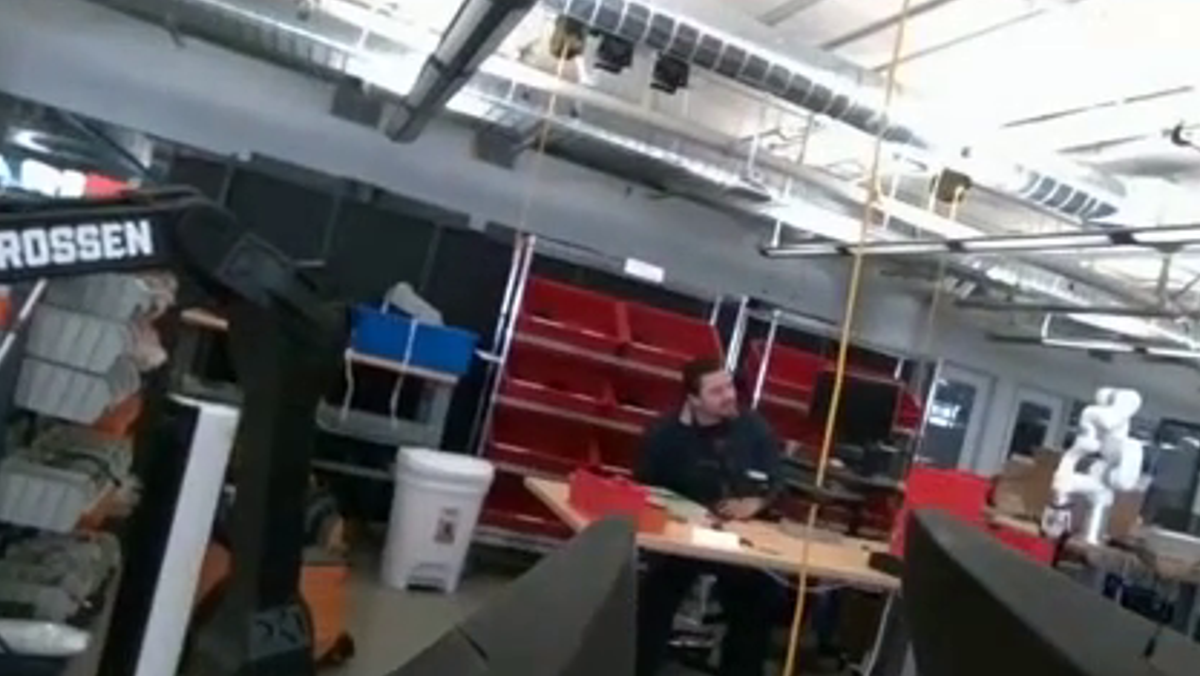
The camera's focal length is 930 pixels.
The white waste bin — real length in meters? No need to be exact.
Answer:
0.6
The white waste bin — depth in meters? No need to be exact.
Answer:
3.8
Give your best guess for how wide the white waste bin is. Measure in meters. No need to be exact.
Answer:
0.3
